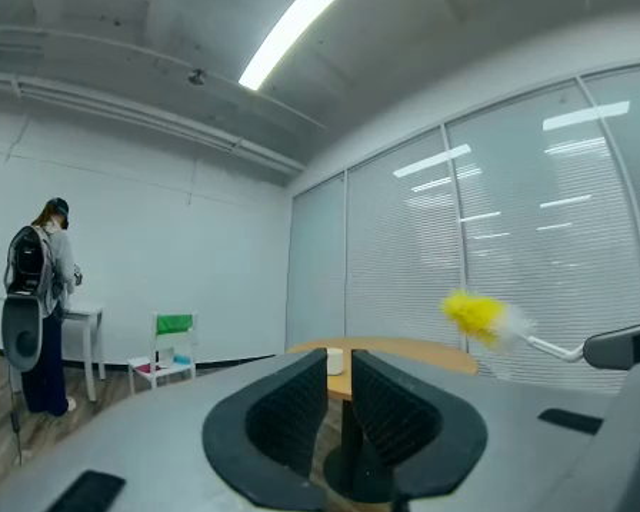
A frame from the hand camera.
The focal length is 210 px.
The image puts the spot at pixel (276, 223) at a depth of 3.05m.
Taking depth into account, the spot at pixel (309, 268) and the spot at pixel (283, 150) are 1.84m apart.
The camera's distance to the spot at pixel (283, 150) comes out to 3.01m.
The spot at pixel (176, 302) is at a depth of 2.20m.
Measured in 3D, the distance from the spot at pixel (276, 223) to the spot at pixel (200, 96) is 2.06m.
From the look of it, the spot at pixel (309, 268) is 2.49m from the camera.
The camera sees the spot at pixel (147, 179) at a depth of 2.10m.
